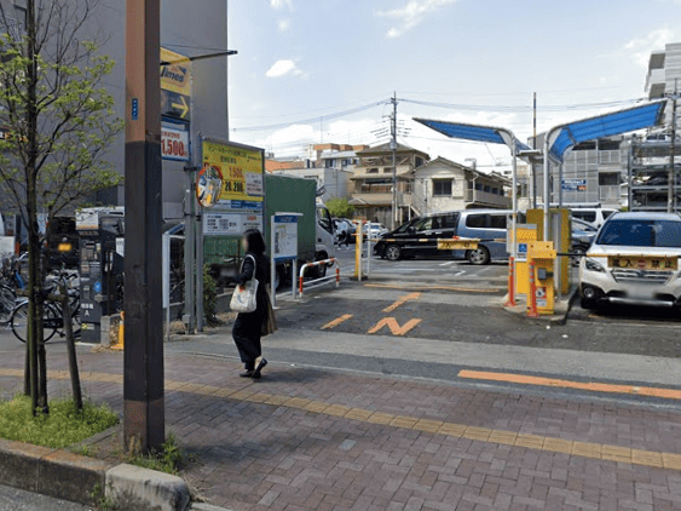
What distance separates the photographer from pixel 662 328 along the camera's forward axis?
8743mm

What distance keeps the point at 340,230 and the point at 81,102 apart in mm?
32086

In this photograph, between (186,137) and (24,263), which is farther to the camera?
(24,263)

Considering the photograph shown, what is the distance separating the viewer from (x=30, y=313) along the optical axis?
4911 millimetres

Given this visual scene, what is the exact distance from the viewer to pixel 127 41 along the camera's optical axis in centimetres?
412

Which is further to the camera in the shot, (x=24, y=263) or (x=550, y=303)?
(x=24, y=263)

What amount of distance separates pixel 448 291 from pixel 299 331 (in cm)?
469

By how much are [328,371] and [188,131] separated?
4261mm

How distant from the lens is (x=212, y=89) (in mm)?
33192

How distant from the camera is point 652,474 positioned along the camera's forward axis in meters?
3.89

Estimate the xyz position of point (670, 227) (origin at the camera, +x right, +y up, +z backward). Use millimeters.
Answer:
(5743, 492, -10229)

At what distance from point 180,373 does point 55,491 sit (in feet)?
8.65

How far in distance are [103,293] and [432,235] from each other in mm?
14698

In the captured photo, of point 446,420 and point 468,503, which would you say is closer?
point 468,503

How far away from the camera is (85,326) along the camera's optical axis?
30.1ft

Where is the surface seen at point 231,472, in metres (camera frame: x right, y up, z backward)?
(-0.71, -1.44, -4.16)

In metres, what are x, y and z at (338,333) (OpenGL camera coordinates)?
(-0.02, -1.16, -9.16)

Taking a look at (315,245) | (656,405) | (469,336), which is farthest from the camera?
(315,245)

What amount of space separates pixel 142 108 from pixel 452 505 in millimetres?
3135

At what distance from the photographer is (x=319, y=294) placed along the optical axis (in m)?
12.7

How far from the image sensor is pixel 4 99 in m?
4.62

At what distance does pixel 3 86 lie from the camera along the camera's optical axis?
4646mm

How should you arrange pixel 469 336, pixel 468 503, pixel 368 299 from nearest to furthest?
pixel 468 503 → pixel 469 336 → pixel 368 299
